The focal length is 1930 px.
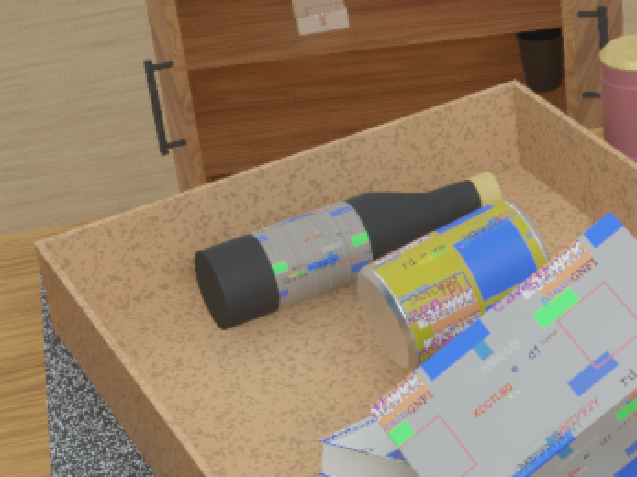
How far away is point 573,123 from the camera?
1439mm

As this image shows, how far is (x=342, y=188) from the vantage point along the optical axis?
4.847 ft

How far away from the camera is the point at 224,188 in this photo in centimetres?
143.1

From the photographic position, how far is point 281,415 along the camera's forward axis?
129.3cm

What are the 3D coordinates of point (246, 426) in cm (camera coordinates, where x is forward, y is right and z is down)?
(128.7, -4.8, 12.5)

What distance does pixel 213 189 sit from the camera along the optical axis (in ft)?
4.682

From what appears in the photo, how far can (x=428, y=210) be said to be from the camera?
141.7 centimetres

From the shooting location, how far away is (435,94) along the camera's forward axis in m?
2.955

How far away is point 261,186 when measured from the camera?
4.739 feet

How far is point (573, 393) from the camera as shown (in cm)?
102.1
